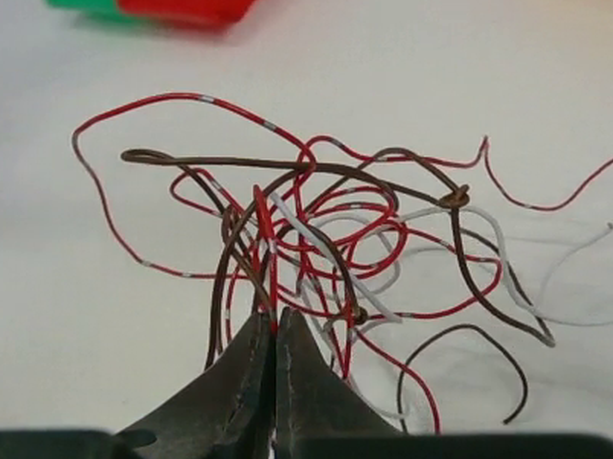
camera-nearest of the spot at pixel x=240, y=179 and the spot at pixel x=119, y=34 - The spot at pixel x=240, y=179.
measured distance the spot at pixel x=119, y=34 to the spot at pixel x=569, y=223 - 431 mm.
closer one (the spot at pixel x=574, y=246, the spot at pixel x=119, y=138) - The spot at pixel x=574, y=246.
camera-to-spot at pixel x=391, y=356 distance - 279 mm.
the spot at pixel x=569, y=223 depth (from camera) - 275 mm.
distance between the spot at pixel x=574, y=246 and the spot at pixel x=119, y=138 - 336 mm.
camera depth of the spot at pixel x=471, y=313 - 272 mm.
